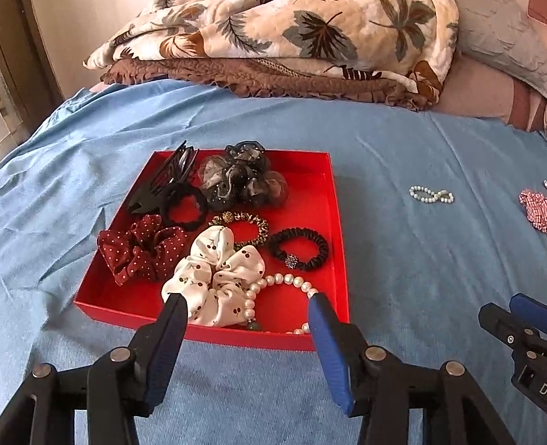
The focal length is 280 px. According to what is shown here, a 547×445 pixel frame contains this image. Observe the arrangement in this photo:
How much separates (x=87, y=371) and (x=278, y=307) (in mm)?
188

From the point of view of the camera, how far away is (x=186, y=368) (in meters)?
0.199

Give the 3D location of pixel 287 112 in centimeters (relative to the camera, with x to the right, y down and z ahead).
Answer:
(2.9, -20.4, 49.4)

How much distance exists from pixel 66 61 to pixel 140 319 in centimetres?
119.4

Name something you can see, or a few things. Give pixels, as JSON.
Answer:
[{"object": "red tray", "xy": [336, 249]}]

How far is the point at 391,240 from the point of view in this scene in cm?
29.7

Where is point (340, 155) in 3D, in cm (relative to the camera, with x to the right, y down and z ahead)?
(10.0, -9.8, 40.1)

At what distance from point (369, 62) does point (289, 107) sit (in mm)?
198

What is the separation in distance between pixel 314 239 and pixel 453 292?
0.538 feet

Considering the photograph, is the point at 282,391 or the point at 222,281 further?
the point at 222,281

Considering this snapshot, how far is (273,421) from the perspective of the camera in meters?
0.173

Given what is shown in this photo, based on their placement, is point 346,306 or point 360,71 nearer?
point 346,306

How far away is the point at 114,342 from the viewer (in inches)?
8.15

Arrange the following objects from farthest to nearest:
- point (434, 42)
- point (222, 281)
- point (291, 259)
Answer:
point (434, 42) → point (291, 259) → point (222, 281)

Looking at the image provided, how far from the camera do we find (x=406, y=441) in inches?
1.76

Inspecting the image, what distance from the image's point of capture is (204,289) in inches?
8.16

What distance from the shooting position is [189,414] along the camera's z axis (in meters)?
0.173

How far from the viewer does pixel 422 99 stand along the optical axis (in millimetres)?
522
